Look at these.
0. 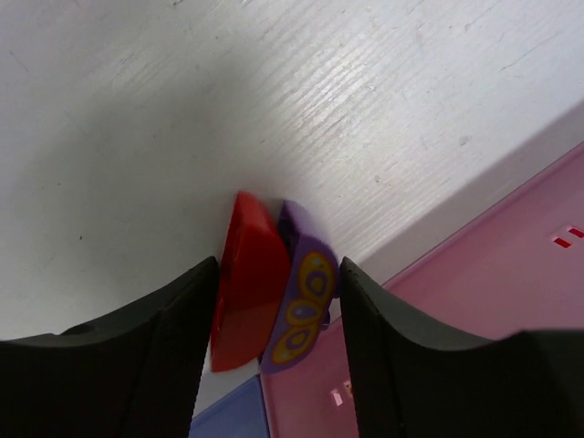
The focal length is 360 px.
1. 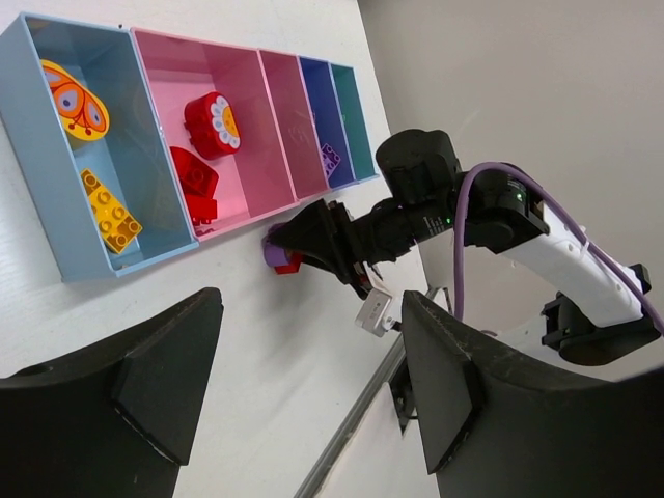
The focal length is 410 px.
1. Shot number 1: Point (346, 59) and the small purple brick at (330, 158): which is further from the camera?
point (346, 59)
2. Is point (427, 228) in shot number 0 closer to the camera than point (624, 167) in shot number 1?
yes
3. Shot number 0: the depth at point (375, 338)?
0.084 metres
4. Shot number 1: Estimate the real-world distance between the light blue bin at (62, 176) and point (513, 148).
0.852 metres
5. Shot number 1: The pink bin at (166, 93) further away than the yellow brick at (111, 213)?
yes
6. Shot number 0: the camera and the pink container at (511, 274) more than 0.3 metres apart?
no
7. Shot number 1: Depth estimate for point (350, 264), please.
0.439 metres
